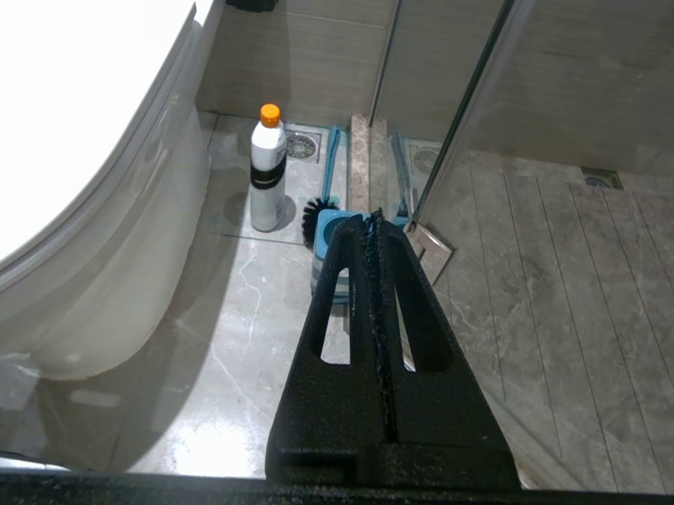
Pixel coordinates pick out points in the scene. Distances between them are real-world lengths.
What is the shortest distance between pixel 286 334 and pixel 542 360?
0.444m

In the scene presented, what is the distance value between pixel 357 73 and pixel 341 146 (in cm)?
16.6

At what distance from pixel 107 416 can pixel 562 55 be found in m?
0.744

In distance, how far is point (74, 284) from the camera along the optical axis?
463 mm

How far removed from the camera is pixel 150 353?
0.738m

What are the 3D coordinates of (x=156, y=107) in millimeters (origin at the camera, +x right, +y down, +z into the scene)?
(-206, -165, 502)

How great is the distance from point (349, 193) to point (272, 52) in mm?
338

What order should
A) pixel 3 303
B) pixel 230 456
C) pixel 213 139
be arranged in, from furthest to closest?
pixel 213 139 → pixel 230 456 → pixel 3 303

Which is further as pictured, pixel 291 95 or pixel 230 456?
pixel 291 95

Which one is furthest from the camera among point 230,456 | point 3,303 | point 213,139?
point 213,139

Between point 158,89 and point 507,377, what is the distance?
2.229ft

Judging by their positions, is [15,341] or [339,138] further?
[339,138]

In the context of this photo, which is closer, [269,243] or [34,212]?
[34,212]

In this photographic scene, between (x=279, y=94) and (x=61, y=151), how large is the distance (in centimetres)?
66.4

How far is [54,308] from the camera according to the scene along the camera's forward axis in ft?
1.469

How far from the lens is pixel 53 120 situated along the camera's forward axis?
450 millimetres

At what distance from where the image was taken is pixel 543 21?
0.350 m

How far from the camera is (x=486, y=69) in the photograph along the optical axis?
1.286 ft

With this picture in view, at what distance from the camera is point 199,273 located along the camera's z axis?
835 mm

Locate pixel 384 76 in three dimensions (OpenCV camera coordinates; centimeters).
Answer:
(9.7, -36.6, 93.7)

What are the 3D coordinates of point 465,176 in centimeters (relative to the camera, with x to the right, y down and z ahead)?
(13.4, -8.0, 47.5)

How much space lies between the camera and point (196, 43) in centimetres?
57.0

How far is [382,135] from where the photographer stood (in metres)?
1.007
